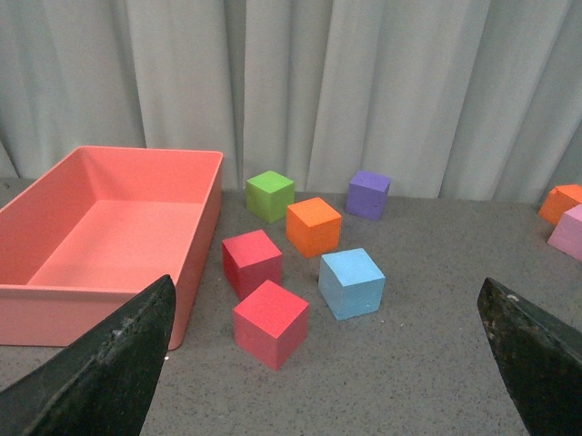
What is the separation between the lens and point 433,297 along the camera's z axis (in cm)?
49.5

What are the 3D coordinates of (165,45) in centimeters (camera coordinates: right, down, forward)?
(-20.4, -28.8, 58.4)

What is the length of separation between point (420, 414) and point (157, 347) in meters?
0.349

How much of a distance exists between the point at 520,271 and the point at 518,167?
258 mm

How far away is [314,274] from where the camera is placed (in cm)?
52.2

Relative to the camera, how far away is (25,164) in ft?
2.327

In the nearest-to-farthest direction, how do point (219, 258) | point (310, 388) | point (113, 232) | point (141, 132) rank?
point (310, 388)
point (219, 258)
point (113, 232)
point (141, 132)

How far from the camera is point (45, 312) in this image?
1.171ft

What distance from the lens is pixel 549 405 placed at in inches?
2.96

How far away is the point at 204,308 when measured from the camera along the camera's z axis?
0.455m

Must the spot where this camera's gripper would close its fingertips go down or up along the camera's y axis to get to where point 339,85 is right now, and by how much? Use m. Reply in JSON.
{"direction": "up", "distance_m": 0.248}

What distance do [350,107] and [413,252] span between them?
26.8 centimetres

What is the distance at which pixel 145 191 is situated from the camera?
647mm

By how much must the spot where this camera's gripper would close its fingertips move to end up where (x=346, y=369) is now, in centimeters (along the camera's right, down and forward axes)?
(5.0, 14.0, 29.1)

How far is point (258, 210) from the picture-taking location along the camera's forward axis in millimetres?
632

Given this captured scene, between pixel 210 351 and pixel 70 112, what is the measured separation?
514 millimetres

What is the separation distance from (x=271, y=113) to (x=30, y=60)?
41.7cm

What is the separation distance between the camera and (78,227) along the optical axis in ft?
1.910

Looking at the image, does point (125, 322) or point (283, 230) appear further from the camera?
point (283, 230)

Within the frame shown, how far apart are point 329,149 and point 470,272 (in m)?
0.315

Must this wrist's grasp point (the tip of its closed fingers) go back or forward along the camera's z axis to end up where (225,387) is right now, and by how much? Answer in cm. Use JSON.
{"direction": "forward", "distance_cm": 26.6}

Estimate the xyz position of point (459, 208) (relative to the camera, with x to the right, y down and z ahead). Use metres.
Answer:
(0.331, -0.029, 0.708)

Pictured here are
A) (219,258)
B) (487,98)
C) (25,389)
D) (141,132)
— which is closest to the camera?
(25,389)

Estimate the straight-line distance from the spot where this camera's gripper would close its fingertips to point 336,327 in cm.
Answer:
35.9

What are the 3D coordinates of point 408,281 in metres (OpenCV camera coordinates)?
(0.169, 0.083, 0.519)

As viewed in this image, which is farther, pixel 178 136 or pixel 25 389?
pixel 178 136

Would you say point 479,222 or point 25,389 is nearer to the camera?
point 25,389
